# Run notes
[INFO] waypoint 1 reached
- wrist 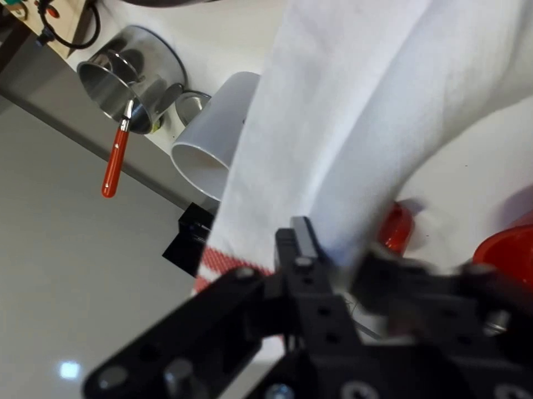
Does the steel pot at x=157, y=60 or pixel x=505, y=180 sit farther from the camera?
The steel pot at x=157, y=60
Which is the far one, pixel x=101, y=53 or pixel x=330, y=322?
Pixel x=101, y=53
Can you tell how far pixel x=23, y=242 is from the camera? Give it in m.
Roughly 1.191 m
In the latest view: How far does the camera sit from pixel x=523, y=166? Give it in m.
Roughly 0.308 m
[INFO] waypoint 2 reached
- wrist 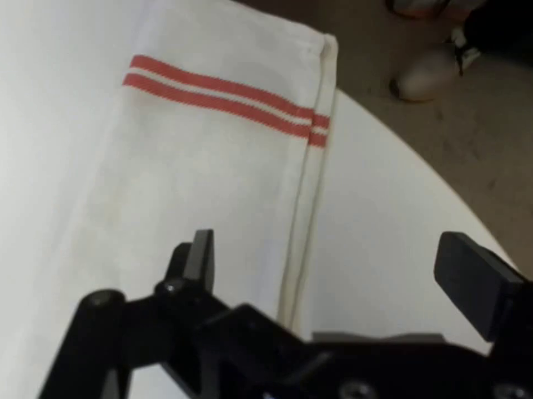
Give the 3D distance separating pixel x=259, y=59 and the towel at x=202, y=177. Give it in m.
Roughly 0.097 m
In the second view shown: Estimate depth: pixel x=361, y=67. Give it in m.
Roughly 1.196 m
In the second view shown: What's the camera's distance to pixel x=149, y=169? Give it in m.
Roughly 0.257 m
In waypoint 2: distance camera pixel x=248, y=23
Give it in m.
Roughly 0.287 m
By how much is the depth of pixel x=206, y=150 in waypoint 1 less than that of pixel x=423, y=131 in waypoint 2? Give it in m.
0.812 m
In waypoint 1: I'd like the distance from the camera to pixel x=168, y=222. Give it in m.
Roughly 1.367 m
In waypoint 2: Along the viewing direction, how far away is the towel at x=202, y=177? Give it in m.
Roughly 0.261 m
